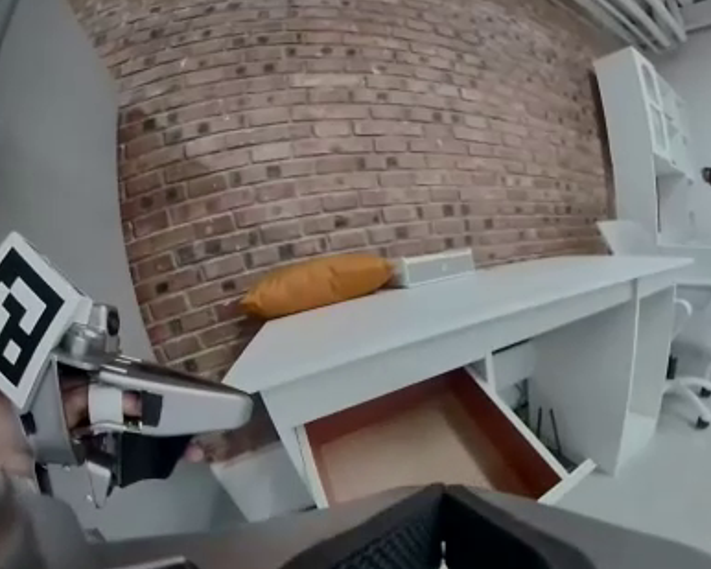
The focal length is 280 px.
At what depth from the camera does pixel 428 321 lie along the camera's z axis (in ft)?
1.152

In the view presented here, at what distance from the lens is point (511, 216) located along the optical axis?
1.045 m

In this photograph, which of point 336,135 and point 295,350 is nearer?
point 295,350

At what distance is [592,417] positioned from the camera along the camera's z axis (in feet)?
2.054

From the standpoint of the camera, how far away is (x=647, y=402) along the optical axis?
0.625 m

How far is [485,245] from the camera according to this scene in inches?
40.14

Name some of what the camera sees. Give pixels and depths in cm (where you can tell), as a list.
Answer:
- drawer (409, 435): 44.2 cm
- brick wall (336, 94)

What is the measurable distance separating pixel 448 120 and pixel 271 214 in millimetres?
700

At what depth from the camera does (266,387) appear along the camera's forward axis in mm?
271

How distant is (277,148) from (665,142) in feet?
6.385

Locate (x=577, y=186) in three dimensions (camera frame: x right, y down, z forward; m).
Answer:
(1.083, -0.578, 1.146)

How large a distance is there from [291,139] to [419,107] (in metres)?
0.446

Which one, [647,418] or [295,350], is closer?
[295,350]

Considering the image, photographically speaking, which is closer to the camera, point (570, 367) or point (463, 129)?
point (570, 367)

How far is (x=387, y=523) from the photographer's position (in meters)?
0.068

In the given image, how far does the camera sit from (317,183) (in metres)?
0.878

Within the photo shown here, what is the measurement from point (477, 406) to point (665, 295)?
0.823 meters

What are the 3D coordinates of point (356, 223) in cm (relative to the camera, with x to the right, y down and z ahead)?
(-0.1, -19.0, 90.7)
